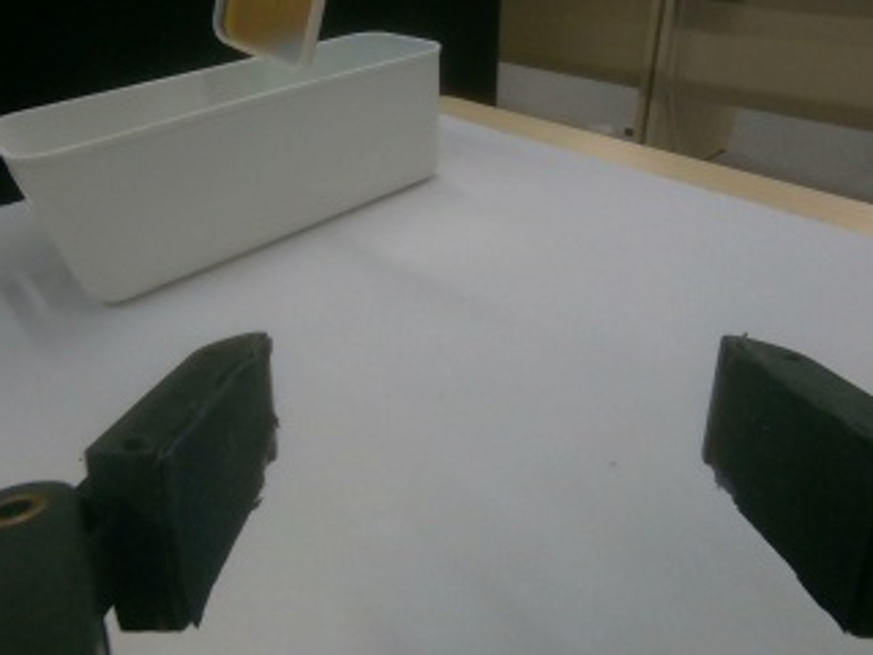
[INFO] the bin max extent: 25.2 centimetres
